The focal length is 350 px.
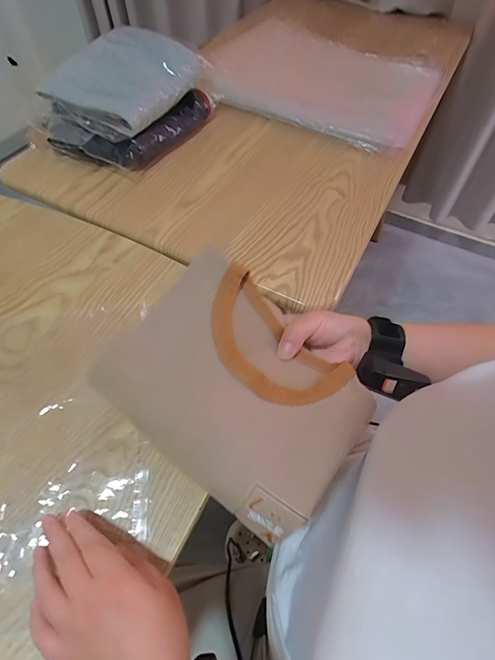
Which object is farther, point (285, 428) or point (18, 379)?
point (18, 379)

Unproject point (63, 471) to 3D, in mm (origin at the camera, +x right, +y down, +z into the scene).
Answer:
(-173, 133, 329)

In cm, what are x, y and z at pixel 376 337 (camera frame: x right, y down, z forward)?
(13.2, 0.7, 35.7)

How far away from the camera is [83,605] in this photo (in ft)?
0.791

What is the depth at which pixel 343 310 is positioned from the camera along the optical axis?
1311 millimetres

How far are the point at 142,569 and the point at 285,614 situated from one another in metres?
0.160

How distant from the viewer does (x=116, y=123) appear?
0.515 m

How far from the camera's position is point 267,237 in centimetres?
49.7

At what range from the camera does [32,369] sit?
382 mm

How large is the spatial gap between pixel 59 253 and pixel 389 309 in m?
1.168

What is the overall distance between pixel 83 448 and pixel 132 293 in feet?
0.628

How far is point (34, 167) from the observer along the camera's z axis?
56.4cm

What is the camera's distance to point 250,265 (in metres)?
0.465

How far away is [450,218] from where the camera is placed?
4.822 feet

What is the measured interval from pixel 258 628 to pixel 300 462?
0.921ft

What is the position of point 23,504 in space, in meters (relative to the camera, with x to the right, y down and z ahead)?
(-0.201, 0.156, 0.313)

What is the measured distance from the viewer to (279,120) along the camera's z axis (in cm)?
66.5

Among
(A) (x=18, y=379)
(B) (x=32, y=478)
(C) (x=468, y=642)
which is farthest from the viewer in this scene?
(A) (x=18, y=379)

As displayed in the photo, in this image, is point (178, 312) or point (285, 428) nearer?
point (285, 428)

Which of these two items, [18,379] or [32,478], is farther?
[18,379]

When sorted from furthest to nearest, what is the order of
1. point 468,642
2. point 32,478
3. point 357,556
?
point 32,478 → point 357,556 → point 468,642

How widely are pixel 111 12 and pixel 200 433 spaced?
166.4cm

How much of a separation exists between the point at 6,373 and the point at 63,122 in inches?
16.74
